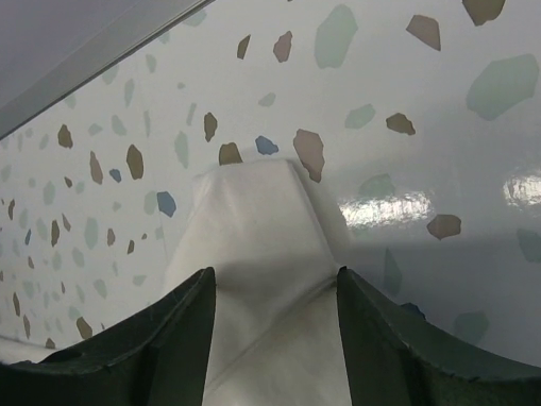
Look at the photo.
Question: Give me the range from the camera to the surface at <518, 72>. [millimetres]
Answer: about 114 mm

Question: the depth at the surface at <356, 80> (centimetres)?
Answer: about 14.4 cm

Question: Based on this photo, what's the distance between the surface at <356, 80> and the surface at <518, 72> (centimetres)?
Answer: about 4.9 cm

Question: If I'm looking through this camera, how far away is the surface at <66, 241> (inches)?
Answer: about 11.2 in

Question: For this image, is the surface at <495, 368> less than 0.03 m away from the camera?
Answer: no

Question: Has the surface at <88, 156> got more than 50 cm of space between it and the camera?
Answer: no

